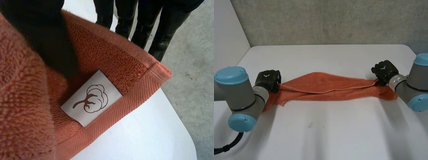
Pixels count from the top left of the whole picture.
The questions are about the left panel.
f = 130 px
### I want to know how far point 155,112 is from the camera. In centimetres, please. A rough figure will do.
37

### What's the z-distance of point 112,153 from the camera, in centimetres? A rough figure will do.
17

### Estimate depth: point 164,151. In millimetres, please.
297

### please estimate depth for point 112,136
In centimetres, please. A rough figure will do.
19

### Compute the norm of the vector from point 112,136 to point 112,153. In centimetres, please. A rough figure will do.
2

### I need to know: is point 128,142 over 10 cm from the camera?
Yes.

